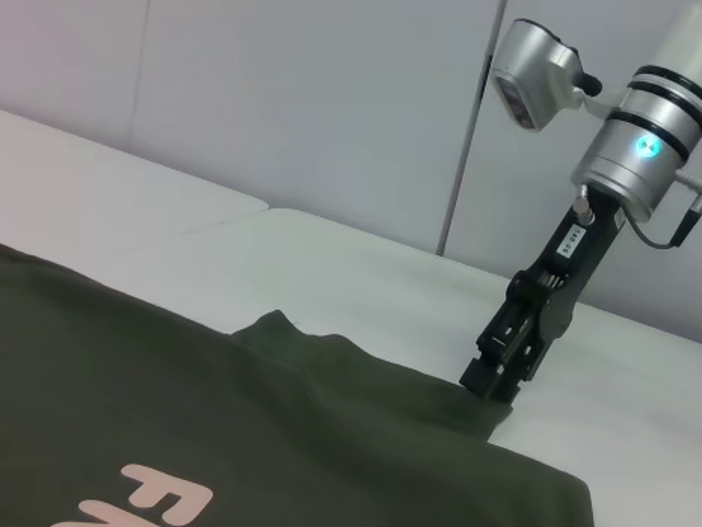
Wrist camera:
Quick sanity check: the spot at <446, 278> more than 200 centimeters out from the camera? (yes/no) Answer: no
Looking from the camera, how much further away is the spot at <443, 219> than the spot at <367, 399>? Answer: Compared with the spot at <367, 399>, the spot at <443, 219> is farther from the lens by 30.5 centimeters.
Am I right that the pale wall near <293, 40> is closer to the camera than the spot at <421, 298>, or not? (yes/no) Answer: no
is the spot at <344, 162> more distant from the lens than the spot at <18, 91>
(yes/no) Answer: no
Give the depth of the spot at <542, 168> relative to the camera. Answer: Seen from the camera, the spot at <542, 168> lies at a depth of 80.3 centimeters.
